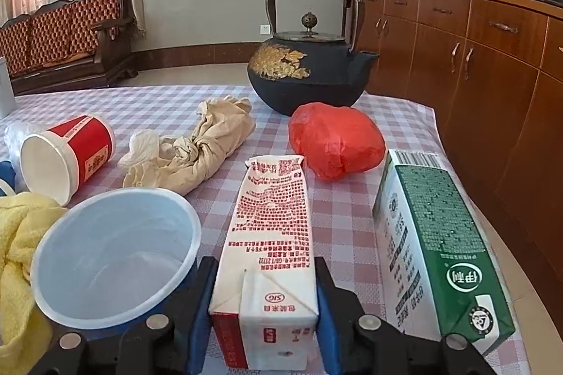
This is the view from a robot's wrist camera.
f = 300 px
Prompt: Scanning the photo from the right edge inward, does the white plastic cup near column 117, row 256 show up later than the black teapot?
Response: yes

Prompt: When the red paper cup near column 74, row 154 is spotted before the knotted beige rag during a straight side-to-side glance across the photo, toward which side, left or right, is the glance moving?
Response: right

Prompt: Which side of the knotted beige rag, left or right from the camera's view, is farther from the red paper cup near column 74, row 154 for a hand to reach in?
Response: right

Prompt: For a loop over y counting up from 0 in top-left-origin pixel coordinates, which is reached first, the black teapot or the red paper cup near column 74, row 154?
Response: the black teapot

